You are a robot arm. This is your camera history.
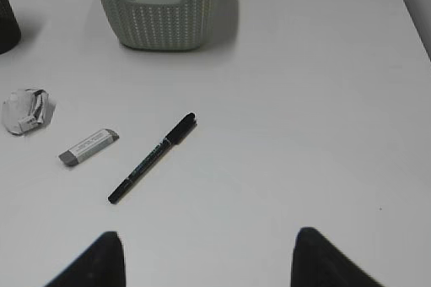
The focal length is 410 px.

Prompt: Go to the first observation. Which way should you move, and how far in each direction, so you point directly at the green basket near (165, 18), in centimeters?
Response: 4.6 left, 4.0 up

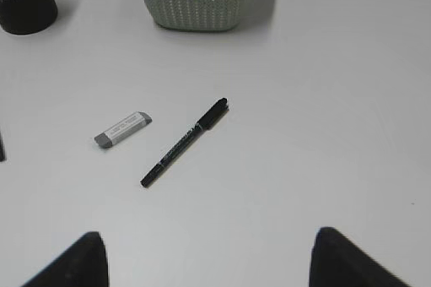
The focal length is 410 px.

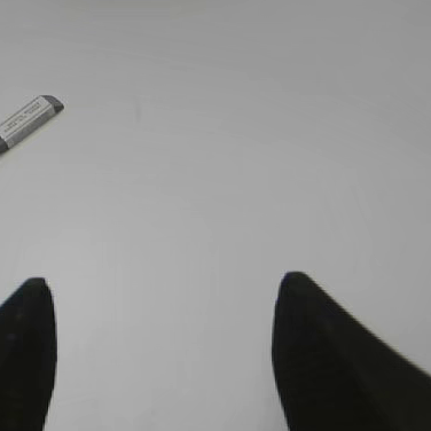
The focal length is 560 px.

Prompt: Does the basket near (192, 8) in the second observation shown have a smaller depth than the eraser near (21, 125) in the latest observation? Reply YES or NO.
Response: NO.

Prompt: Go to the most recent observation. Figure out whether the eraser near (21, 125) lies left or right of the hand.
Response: left

